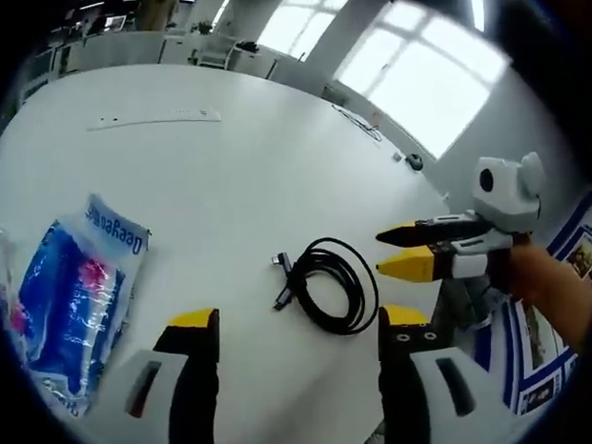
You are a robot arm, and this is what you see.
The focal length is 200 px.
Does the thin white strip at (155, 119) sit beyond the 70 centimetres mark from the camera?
no
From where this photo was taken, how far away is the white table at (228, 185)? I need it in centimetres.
around 26.4 centimetres
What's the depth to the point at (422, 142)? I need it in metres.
around 1.747 metres
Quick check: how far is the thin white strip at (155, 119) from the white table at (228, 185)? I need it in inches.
around 8.8 inches
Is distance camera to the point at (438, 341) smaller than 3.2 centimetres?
no
